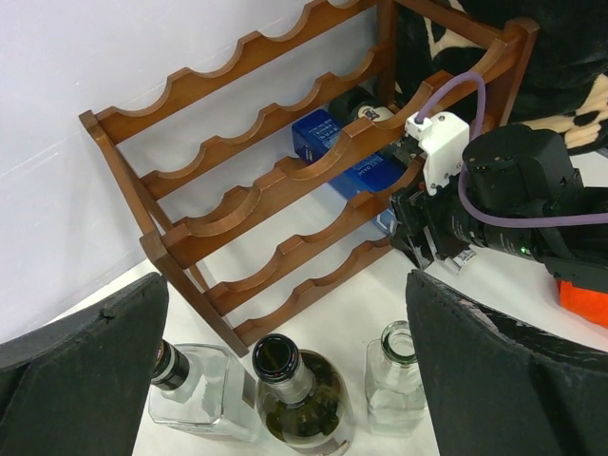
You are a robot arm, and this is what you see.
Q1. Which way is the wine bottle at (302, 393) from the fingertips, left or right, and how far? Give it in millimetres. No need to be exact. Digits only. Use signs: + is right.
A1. 10

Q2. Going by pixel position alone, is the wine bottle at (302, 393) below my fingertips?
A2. yes

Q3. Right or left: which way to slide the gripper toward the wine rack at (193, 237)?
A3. left

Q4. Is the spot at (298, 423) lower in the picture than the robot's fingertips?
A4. yes

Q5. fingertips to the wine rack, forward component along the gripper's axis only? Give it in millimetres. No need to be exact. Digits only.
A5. 134

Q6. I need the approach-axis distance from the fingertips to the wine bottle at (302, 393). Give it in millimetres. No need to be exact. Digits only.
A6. 11

